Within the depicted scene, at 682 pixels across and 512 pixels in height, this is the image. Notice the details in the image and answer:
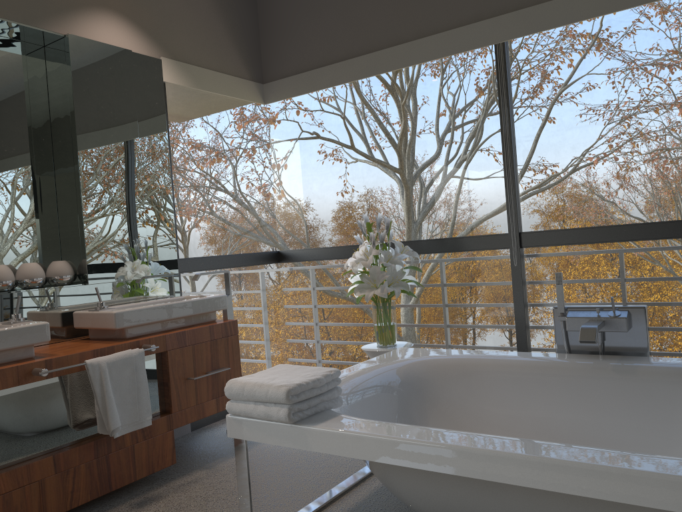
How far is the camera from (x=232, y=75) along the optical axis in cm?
416

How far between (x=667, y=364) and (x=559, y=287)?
1.84 ft

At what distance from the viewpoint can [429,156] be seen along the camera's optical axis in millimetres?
5839

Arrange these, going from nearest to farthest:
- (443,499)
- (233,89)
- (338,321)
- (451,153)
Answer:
1. (443,499)
2. (233,89)
3. (451,153)
4. (338,321)

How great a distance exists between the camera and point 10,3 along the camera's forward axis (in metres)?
2.90

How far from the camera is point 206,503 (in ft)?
8.53

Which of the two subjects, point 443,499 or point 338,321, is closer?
point 443,499

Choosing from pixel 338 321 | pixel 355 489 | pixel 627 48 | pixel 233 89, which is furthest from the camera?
pixel 338 321

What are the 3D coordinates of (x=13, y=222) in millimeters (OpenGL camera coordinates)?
(-1694, 144, -3057)

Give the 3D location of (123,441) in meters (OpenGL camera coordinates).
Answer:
(-1.01, -0.88, -2.74)

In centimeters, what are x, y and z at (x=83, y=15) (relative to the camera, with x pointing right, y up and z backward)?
(-141, 128, -323)

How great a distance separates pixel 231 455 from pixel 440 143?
15111 millimetres

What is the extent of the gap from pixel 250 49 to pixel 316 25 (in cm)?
54

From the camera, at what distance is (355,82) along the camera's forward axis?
15.1 m

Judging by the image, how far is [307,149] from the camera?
22.7ft

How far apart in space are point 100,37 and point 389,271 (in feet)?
6.86

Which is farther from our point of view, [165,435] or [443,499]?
[165,435]

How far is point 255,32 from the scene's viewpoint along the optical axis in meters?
4.39

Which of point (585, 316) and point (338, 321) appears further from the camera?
point (338, 321)

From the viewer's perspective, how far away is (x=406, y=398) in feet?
9.02

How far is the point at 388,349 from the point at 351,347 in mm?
32653

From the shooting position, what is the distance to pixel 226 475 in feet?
9.54

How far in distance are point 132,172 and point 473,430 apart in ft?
7.59
